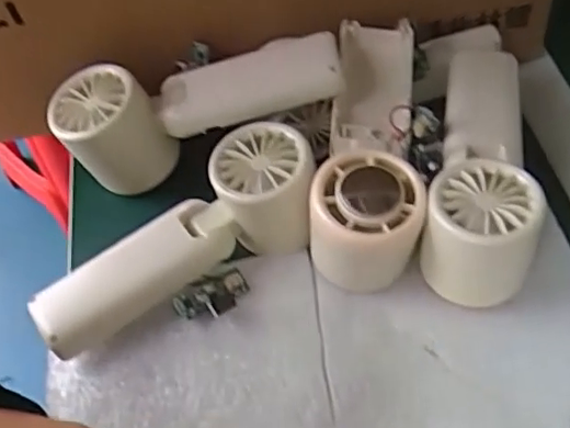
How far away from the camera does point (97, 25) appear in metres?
0.386

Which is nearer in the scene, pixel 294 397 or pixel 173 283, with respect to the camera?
pixel 294 397

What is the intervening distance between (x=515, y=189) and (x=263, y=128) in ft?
0.448

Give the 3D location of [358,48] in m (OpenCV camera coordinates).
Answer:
(0.047, -0.098, 0.400)

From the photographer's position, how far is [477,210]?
0.288 m

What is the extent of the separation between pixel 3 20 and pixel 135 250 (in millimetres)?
148

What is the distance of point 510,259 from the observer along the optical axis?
28.8 cm

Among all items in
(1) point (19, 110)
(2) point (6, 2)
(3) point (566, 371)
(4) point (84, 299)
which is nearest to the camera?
(3) point (566, 371)

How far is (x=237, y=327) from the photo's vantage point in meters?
0.323

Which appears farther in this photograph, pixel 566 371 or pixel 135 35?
pixel 135 35

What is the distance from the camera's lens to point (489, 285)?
0.303 m

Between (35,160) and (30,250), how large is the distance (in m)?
0.415

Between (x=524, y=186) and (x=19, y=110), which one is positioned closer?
(x=524, y=186)

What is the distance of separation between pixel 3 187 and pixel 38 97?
1248 millimetres

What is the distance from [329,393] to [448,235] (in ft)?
0.309

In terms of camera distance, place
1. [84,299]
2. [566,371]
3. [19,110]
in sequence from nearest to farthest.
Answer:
[566,371] → [84,299] → [19,110]

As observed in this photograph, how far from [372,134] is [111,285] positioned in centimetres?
16.2

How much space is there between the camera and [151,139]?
1.266ft

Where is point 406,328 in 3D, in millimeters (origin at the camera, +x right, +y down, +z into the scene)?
(64, 60, 318)

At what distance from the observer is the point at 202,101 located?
37.3cm

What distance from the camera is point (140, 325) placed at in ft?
1.082

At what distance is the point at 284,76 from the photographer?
14.34 inches

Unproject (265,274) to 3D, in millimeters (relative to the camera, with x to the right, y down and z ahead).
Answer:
(-9, 35, 345)
